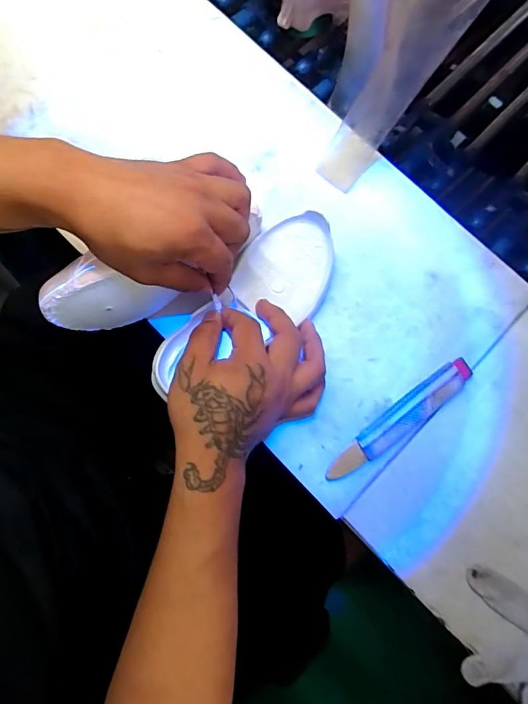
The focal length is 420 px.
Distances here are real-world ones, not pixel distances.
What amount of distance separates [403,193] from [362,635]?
1.580m

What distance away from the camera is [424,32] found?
1.055 ft

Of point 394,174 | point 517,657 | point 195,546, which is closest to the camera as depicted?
point 195,546

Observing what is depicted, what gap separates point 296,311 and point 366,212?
0.131 metres

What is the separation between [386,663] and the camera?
135.2cm

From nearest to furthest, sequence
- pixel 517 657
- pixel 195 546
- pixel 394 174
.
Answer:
pixel 195 546 → pixel 517 657 → pixel 394 174

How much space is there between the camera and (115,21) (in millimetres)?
475

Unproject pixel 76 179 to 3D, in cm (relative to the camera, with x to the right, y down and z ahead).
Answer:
(-12.3, -11.4, 27.9)

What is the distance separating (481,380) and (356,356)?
11.9 centimetres

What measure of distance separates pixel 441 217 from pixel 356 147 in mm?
113

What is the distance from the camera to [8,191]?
0.269 meters

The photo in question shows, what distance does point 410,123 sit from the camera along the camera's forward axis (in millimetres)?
503

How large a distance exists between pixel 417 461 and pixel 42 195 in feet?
1.204

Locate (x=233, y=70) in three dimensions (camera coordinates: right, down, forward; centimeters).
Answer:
(-3.3, -30.8, 46.5)

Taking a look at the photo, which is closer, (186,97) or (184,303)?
(184,303)

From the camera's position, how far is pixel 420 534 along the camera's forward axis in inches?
14.75

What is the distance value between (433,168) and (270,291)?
10.18 inches

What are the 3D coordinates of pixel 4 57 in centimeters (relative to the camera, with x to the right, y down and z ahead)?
(-28.3, -32.0, 46.2)

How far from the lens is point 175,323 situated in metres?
0.414

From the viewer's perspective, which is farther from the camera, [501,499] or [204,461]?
[501,499]

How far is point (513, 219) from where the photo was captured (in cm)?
47.7

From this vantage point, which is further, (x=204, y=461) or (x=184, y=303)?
(x=184, y=303)

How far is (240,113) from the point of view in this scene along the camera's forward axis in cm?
45.3
